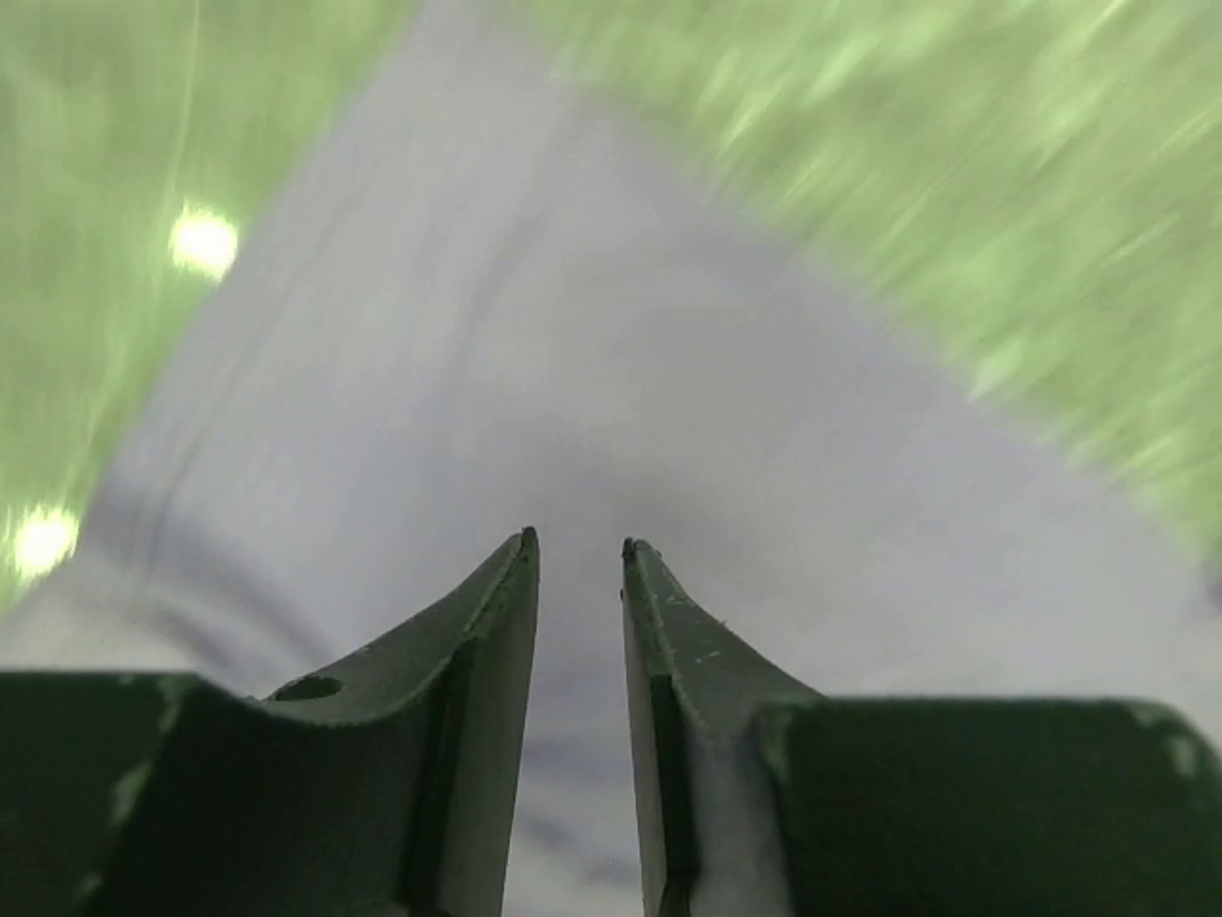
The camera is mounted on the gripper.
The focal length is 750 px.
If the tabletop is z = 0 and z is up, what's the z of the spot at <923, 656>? It's 0.0cm up.
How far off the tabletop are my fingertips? The drop is 10.4cm.
